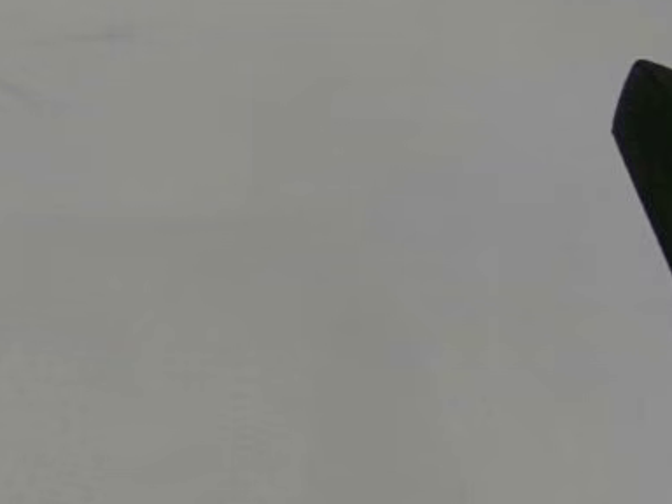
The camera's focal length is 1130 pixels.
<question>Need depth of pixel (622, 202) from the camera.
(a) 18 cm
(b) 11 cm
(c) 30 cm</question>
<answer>c</answer>
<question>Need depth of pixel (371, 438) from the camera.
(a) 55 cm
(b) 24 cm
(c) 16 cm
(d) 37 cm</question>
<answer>b</answer>
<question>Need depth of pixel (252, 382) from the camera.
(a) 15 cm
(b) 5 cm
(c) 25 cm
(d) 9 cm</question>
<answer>c</answer>
